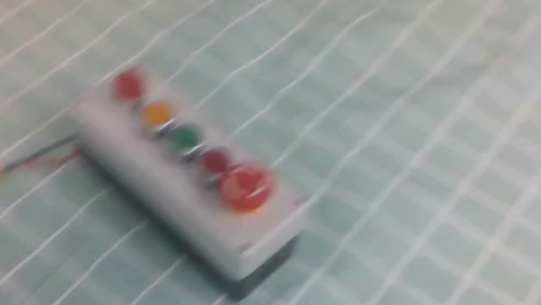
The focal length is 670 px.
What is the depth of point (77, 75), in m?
0.642
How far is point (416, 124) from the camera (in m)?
0.610
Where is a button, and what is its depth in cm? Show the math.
Position in the image: (247, 181)
Edges: (219, 187), (272, 187)
Size in pixels = 272 - 219 = 53 px
Physical size ≈ 3.8 cm
Depth = focal length · physical size / size in pixels = 670 · 3.8 / 53 = 48.0 cm
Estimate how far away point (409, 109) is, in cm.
62.0
